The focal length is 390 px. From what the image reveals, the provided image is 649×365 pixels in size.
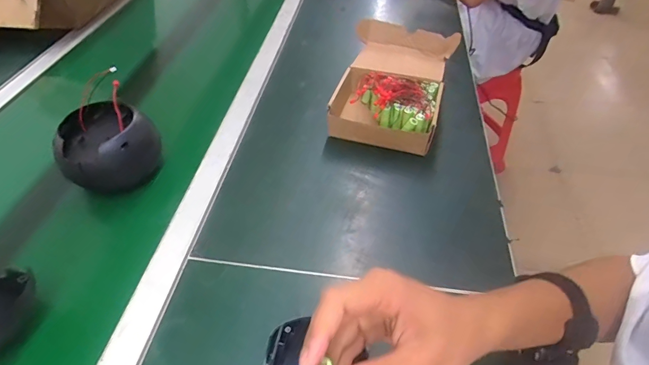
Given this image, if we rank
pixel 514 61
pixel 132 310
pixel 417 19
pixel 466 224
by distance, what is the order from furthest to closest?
pixel 514 61
pixel 417 19
pixel 466 224
pixel 132 310

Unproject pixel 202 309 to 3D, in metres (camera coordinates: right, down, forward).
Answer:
(-0.138, 0.144, 0.438)

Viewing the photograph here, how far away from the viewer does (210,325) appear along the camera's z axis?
0.427 meters

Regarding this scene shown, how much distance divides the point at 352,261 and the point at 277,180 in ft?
0.578

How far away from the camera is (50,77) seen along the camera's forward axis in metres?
0.858

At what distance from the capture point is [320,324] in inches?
9.64

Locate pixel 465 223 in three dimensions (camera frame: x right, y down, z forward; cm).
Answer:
(18.6, 5.4, 50.6)

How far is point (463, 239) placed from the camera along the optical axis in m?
0.491

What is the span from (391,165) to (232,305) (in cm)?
30.7

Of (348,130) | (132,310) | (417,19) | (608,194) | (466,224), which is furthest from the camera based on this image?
(608,194)

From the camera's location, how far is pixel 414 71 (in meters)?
0.760

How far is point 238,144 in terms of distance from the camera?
628mm

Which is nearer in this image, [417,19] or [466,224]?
[466,224]

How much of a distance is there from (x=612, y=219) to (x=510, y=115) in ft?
1.842

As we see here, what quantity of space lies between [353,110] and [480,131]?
218 mm

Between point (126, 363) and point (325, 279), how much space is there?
222mm

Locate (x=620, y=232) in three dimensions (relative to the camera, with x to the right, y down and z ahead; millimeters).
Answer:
(1098, 186, 1416)

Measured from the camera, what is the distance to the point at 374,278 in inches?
10.06

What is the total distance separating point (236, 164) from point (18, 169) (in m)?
0.629

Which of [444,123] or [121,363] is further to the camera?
[444,123]

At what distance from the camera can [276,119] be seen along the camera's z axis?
0.660m

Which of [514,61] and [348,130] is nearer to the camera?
[348,130]

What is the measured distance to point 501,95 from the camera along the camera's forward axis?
125.8 centimetres
